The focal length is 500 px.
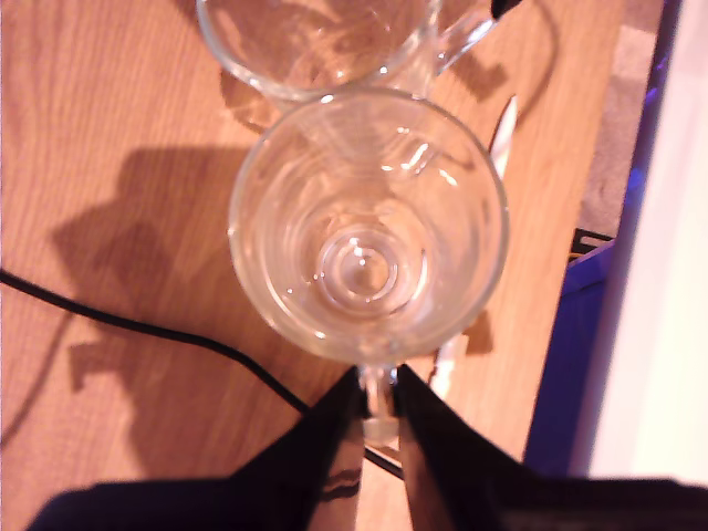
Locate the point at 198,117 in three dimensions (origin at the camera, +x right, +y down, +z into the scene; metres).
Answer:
(-0.081, -0.076, 0.242)

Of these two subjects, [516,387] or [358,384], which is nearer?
[358,384]

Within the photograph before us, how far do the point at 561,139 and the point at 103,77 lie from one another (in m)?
0.225

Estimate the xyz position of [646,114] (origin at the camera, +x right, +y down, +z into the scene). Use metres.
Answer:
(0.145, -0.084, 0.262)

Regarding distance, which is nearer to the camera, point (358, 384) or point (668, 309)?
point (358, 384)

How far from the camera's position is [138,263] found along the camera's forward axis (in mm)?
233

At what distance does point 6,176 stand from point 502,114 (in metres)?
0.239

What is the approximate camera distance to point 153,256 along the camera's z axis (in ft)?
0.766

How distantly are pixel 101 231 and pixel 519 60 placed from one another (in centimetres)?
21.9

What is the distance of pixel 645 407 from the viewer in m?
0.232

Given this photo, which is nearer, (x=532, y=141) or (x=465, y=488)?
(x=465, y=488)

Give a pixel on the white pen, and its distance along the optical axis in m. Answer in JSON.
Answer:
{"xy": [500, 126], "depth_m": 0.246}

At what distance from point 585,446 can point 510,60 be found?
0.628 feet

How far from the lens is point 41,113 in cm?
23.9

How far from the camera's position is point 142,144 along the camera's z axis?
240mm

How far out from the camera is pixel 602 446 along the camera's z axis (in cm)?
23.0

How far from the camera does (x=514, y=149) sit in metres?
0.246

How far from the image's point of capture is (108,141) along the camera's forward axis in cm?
23.9

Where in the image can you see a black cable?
[167,333]
